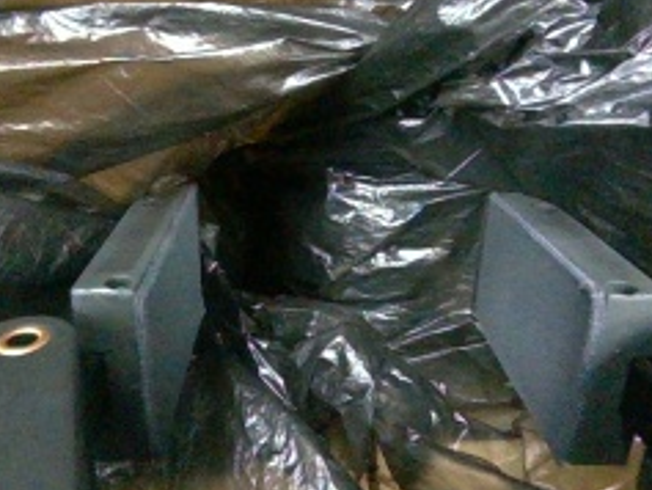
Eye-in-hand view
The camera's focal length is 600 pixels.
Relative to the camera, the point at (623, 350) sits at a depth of 8 cm.
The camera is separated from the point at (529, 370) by 9 cm.
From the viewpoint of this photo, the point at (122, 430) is 7 cm away.
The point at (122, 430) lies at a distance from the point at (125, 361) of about 1 cm.
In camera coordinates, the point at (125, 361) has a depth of 7 cm.
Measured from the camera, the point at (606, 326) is 7 cm away.
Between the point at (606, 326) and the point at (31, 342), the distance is 7 cm.
